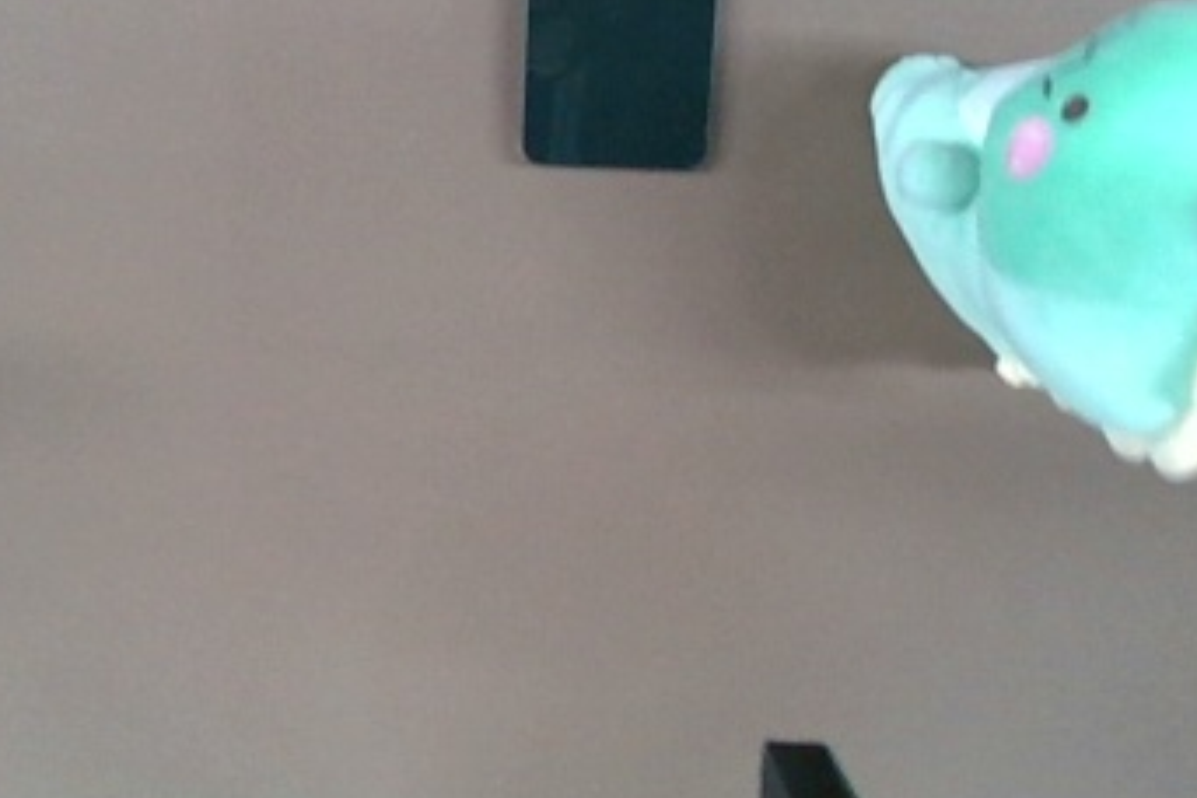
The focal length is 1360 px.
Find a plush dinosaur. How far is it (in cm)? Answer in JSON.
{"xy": [1142, 208], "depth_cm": 35.8}
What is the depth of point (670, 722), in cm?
61.5
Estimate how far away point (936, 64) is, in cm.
50.6
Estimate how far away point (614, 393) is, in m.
0.570
